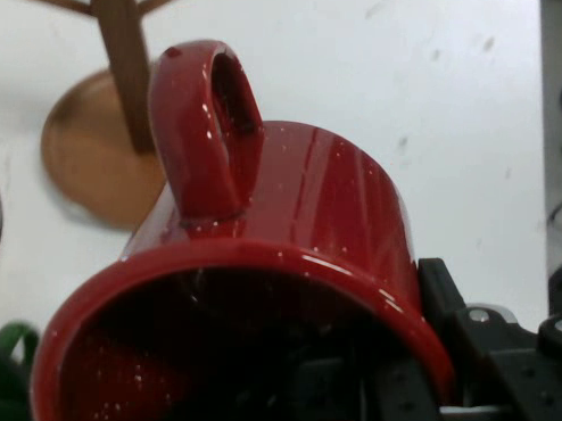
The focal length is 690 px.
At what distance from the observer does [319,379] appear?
13.6 centimetres

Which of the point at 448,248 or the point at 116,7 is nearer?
the point at 116,7

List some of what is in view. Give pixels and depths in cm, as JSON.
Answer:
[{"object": "wooden mug tree", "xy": [105, 93], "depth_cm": 51.1}, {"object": "red mug", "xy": [278, 254], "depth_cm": 12.7}]

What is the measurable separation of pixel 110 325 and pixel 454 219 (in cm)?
36.3

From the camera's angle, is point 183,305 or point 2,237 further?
point 2,237

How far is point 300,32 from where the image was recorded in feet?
1.910

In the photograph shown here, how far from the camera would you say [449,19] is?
59.9cm

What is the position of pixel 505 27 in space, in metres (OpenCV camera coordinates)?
(0.195, -0.158, 0.597)

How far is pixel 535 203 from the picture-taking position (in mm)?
502

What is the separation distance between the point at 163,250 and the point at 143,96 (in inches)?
12.69

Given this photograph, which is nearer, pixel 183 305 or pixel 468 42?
pixel 183 305

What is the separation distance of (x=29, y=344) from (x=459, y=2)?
45.2cm

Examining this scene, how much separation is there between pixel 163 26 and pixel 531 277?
352 millimetres

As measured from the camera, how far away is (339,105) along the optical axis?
54.2 centimetres

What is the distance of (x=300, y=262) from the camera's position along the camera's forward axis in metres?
0.127

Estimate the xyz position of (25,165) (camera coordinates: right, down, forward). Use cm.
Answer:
(-17.9, -3.2, 49.3)

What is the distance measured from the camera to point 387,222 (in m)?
0.167

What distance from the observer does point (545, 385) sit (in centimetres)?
11.1
